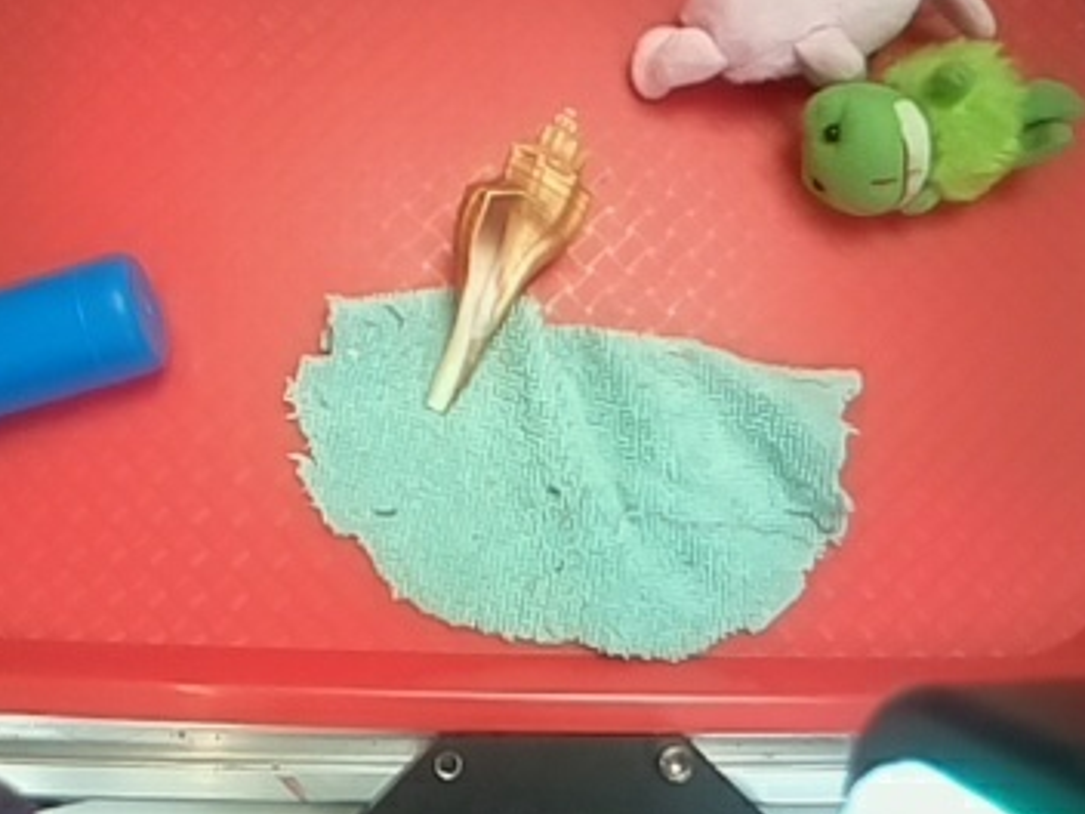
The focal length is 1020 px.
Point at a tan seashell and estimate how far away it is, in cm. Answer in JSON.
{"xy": [513, 232], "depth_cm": 27.0}
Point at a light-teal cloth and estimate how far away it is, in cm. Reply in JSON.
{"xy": [584, 473], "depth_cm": 27.9}
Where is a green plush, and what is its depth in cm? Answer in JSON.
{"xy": [923, 127], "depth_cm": 26.3}
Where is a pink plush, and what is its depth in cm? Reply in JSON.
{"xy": [815, 1], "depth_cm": 26.9}
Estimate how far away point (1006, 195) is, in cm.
29.5
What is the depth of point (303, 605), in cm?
28.3
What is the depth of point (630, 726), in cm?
27.3
